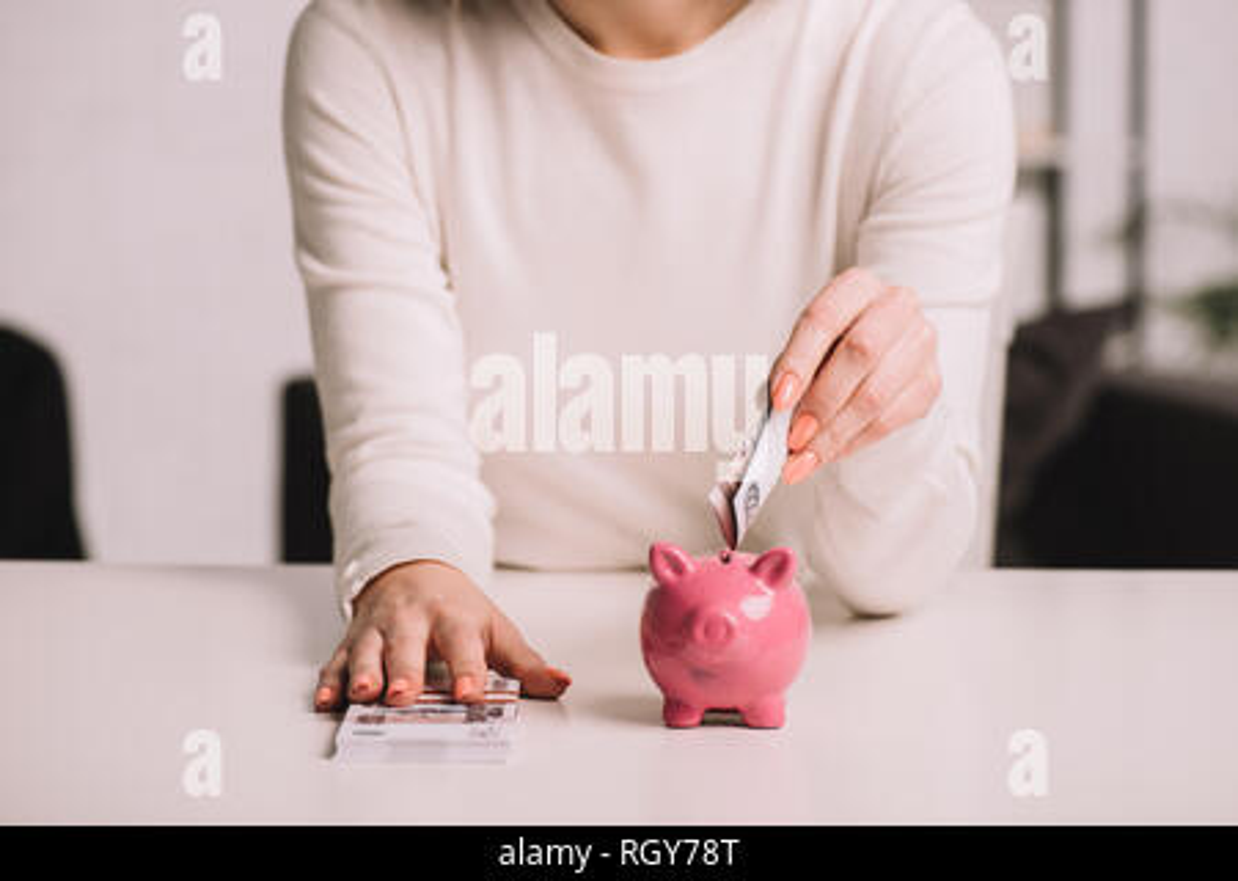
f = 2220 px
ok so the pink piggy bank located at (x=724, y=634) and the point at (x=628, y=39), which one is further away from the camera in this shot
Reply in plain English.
Of the pink piggy bank located at (x=724, y=634) and the point at (x=628, y=39), the one farther from the camera is the point at (x=628, y=39).

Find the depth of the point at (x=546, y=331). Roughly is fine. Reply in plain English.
Relative to the camera, the point at (x=546, y=331) sits at a depth of 1.6 meters.

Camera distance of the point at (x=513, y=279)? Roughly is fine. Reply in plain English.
From the lens, the point at (x=513, y=279) is about 1.6 meters away.

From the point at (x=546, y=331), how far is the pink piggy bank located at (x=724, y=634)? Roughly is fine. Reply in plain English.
The segment joining the point at (x=546, y=331) and the pink piggy bank located at (x=724, y=634) has a length of 0.5 meters.

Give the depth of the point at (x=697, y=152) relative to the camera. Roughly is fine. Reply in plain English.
The estimated depth of the point at (x=697, y=152) from the camera is 1.5 meters.

